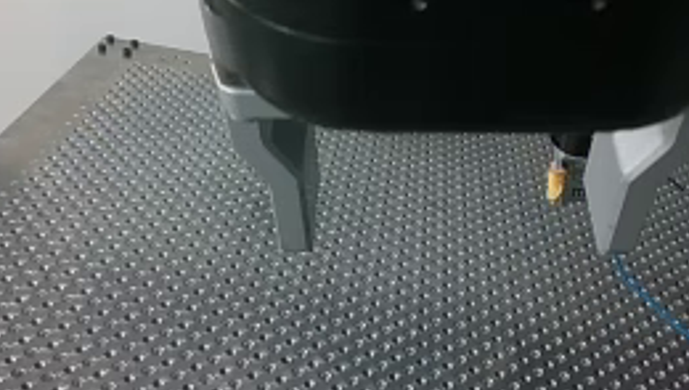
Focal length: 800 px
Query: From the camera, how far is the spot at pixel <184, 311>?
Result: about 624 mm
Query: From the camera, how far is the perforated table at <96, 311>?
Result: about 613 mm
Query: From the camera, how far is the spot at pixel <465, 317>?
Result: about 658 mm
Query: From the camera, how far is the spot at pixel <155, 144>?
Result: about 833 mm
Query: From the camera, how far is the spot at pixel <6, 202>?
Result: about 714 mm
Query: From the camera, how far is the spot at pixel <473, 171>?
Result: about 873 mm
